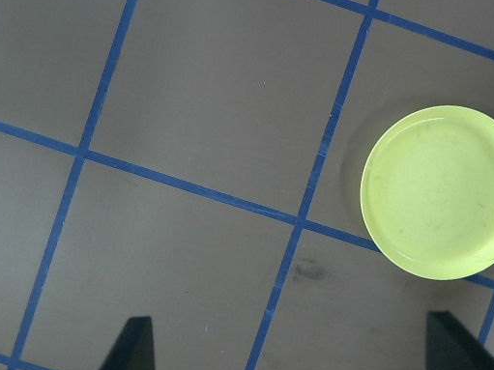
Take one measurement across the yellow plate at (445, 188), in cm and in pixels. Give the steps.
Real span ≈ 18.5 cm
Opposite edges: (445, 105), (445, 278)
Span in pixels = 278 - 105 = 173 px
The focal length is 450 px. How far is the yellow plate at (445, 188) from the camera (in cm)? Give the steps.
Distance from the camera = focal length · real span / span in pixels = 450 · 18.5 / 173 = 48.1 cm
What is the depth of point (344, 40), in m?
0.48
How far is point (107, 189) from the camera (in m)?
0.47
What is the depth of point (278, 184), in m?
0.48
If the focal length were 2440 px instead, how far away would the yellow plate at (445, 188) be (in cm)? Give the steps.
Distance from the camera = focal length · real span / span in pixels = 2440 · 18.5 / 173 = 260.9 cm
